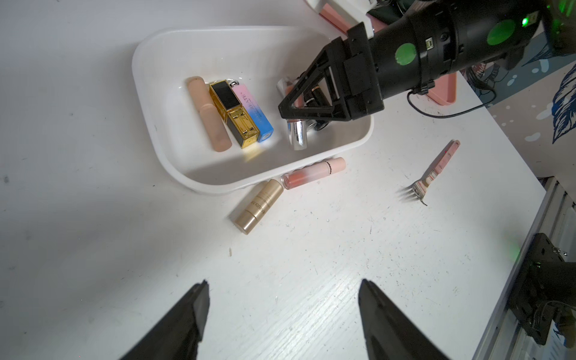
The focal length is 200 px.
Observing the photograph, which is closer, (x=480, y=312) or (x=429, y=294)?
(x=429, y=294)

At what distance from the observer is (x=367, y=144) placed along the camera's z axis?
0.330 meters

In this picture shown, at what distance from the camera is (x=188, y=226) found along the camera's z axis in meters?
0.208

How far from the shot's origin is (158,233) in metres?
0.197

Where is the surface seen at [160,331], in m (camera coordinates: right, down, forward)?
(-0.040, 0.047, 0.065)

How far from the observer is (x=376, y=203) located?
0.976ft

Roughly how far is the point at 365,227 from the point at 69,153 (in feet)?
1.116

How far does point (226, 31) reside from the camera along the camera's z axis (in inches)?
8.75

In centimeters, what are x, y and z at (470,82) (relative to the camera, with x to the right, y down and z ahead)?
(52.4, -24.5, 56.6)

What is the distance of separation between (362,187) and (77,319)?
0.325 metres

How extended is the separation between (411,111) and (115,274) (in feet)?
1.622

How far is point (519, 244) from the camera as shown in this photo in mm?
383

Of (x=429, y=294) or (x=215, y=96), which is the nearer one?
(x=215, y=96)

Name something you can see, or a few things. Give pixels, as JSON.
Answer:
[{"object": "looped black cable", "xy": [443, 116]}, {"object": "storage box", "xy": [161, 130]}]

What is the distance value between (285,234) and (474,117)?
536 mm

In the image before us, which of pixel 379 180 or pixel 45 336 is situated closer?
pixel 45 336

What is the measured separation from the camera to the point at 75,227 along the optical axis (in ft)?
0.585

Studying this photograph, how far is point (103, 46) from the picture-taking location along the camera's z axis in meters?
0.236
